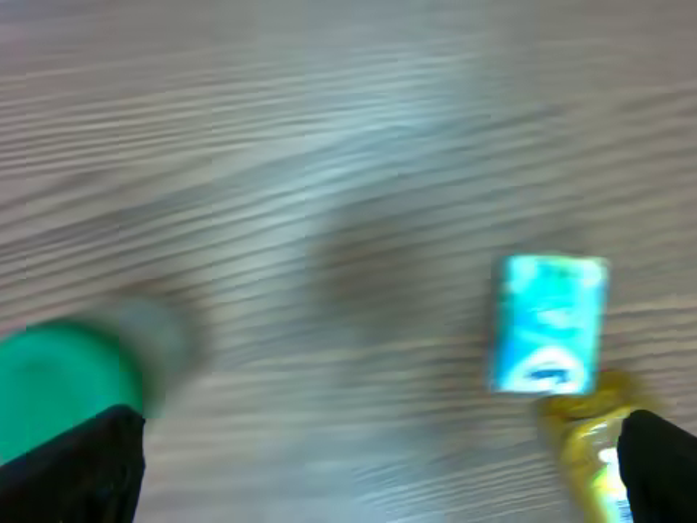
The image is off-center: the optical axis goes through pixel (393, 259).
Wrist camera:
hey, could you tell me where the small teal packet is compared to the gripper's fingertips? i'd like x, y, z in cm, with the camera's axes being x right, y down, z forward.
(8.2, -2.1, 14.6)
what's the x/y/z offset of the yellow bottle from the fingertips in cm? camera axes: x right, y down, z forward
(10.2, 5.2, 16.1)
